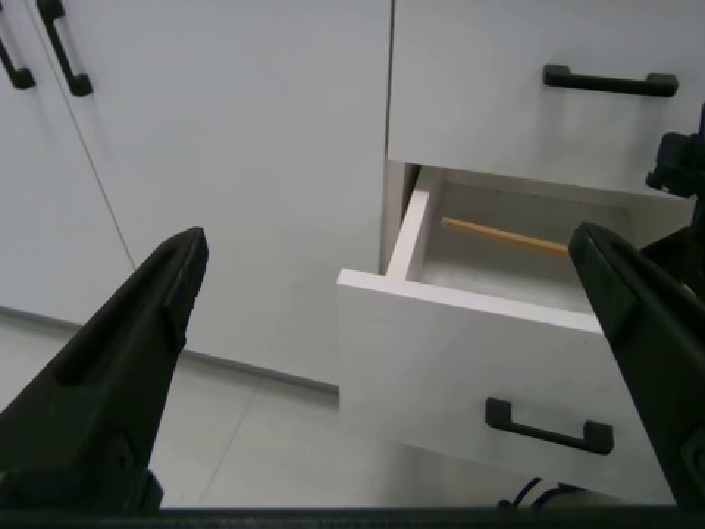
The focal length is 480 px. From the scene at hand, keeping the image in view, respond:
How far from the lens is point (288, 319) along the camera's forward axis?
68.2 centimetres

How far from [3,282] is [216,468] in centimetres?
49.2

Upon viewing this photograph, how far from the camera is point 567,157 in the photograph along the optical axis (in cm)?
44.1

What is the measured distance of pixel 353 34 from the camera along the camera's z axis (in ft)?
1.39

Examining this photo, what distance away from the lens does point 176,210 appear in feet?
2.01

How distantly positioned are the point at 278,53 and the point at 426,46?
14.0cm

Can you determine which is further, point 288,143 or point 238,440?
point 238,440

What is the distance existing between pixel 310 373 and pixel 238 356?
0.12 meters

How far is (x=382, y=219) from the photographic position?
1.768ft

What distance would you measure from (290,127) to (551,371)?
338mm

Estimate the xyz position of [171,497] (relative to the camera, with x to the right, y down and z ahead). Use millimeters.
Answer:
(-283, 364, 743)

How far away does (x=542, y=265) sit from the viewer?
0.62 m

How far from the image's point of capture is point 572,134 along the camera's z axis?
42.7 cm

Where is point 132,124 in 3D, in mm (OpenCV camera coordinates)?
(-250, -160, 548)

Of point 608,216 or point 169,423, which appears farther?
point 169,423

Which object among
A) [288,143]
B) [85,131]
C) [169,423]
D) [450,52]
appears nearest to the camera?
[450,52]

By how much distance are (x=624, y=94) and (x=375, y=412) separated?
0.35 meters

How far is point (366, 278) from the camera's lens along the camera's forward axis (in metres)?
0.36

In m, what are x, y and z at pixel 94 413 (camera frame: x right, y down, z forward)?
(-0.040, 0.023, 0.073)

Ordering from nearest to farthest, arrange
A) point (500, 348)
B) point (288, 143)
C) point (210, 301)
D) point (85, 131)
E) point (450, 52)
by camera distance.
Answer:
point (500, 348)
point (450, 52)
point (288, 143)
point (85, 131)
point (210, 301)

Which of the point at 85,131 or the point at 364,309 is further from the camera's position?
the point at 85,131

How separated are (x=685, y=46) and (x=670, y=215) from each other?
0.24 meters

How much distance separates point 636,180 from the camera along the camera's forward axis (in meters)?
0.44
